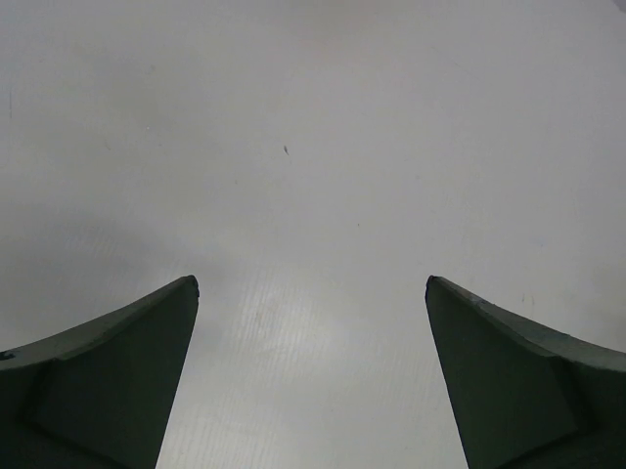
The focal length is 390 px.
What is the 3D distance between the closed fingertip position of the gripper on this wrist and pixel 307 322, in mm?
162

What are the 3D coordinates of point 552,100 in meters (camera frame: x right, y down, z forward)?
(0.285, -0.169, 0.458)

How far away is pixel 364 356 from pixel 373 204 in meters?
0.130

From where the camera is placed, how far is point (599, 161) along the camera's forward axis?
19.12 inches

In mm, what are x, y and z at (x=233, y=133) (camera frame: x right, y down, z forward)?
(-63, -82, 292)

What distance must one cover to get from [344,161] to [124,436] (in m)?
0.274

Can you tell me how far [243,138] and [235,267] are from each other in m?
0.099

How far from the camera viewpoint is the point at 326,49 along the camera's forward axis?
0.333 m

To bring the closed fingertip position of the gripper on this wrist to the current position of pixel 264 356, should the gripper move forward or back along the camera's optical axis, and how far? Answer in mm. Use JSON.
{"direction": "forward", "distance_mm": 138}

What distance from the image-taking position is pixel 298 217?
1.012 feet

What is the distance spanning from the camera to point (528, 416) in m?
0.078

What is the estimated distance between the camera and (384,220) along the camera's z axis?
0.342 metres

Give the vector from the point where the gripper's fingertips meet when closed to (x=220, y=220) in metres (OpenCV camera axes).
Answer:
(-0.068, -0.032, 0.133)

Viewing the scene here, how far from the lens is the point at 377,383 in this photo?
32.4 cm

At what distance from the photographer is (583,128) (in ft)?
1.572

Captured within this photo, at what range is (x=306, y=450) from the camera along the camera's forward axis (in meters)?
0.295

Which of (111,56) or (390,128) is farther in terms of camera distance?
(390,128)

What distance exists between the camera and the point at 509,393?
86mm

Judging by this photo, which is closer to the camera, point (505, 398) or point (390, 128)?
point (505, 398)

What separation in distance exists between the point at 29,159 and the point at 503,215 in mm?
413

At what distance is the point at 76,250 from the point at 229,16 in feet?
0.688

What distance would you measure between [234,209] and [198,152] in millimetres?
49

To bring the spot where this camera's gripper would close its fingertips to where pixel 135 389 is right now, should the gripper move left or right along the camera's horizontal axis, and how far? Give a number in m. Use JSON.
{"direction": "left", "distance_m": 0.045}

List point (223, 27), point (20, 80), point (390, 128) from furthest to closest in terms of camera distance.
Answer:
1. point (390, 128)
2. point (223, 27)
3. point (20, 80)

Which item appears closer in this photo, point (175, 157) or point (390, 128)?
point (175, 157)

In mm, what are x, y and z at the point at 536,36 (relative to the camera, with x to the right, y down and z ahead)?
(265, -245, 455)

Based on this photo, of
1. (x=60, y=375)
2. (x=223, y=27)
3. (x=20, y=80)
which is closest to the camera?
(x=60, y=375)
